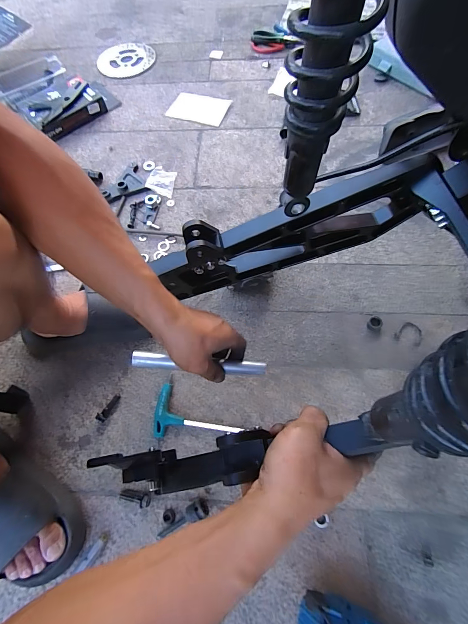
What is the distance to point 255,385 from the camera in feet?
1.66

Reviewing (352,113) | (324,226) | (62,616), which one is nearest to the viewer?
(62,616)

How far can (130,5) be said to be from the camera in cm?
102.8

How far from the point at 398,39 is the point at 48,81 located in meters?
0.94

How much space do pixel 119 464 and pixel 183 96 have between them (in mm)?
888

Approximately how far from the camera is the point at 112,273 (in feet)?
0.95

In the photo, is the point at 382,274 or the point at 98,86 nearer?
the point at 382,274

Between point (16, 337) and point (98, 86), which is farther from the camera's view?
point (98, 86)

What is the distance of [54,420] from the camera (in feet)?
1.64

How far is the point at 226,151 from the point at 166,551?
754 mm

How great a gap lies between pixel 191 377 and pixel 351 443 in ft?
1.04

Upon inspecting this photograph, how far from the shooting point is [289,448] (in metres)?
0.24

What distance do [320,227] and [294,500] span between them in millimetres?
286

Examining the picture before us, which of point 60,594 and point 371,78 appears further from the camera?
point 371,78

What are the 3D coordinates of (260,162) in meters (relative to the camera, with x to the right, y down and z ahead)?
(0.061, -0.343, 0.706)

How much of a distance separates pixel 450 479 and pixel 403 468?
64 millimetres

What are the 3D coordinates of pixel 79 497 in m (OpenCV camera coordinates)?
(-0.226, 0.272, 0.450)

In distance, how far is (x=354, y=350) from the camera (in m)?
0.52

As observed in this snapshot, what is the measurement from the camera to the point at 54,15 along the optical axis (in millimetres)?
1012

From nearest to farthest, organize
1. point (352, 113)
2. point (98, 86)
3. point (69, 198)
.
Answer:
point (69, 198) → point (352, 113) → point (98, 86)

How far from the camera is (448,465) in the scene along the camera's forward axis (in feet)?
1.45

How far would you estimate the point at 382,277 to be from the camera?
571 mm

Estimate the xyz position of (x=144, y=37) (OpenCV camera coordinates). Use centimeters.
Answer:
(-27.3, -83.5, 93.4)
